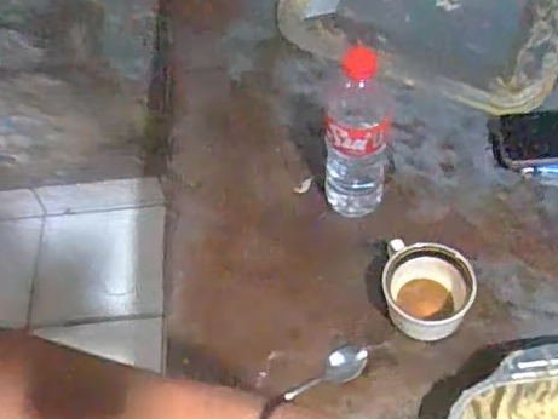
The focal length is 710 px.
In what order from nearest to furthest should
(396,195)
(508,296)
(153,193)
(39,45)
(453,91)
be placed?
(508,296) < (396,195) < (453,91) < (39,45) < (153,193)

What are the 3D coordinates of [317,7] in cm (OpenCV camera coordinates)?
(5.6, -28.9, 101.6)

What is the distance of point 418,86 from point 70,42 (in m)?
0.75

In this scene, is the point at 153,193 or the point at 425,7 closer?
the point at 425,7

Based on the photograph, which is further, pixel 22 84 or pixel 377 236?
pixel 22 84

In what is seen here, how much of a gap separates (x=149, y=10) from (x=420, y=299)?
79.5 centimetres

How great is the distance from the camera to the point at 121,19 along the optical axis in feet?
4.35

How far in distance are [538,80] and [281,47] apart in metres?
0.36

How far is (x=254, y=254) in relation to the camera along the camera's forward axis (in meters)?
0.85

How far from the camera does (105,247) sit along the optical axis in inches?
71.07

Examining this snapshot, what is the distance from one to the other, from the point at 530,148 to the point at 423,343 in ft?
1.01

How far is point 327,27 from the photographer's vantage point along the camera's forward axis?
1022mm

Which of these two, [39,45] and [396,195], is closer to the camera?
[396,195]

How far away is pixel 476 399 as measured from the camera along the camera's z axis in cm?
63.5

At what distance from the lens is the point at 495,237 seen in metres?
0.82

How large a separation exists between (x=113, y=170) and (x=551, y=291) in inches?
45.30

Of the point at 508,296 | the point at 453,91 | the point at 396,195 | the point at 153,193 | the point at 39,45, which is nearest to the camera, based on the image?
the point at 508,296

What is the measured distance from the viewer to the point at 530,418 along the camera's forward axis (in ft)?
2.17

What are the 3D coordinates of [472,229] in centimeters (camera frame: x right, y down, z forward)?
(22.8, 2.4, 82.8)

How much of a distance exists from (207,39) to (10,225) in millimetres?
794

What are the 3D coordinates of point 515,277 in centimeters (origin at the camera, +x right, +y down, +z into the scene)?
(26.5, 7.7, 78.7)

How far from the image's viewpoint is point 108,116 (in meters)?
1.56

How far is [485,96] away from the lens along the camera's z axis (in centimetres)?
92.6
